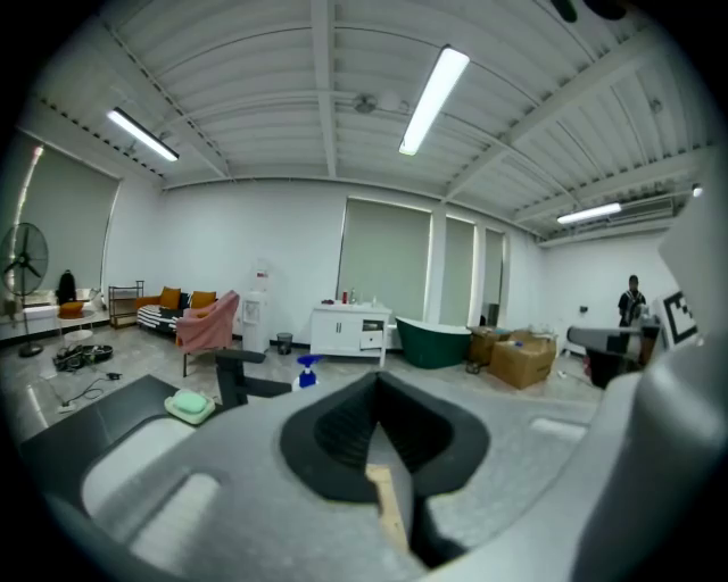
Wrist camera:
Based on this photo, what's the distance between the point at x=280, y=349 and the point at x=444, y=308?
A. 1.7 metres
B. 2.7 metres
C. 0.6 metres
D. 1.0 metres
B.
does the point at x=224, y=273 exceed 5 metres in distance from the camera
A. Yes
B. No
B.
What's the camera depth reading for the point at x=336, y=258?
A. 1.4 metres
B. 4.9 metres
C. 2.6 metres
C.
